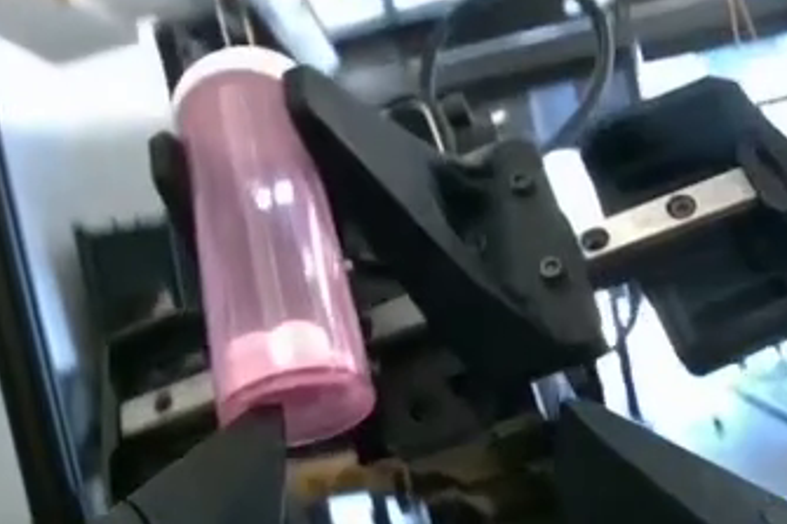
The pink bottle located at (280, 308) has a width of 2 cm.
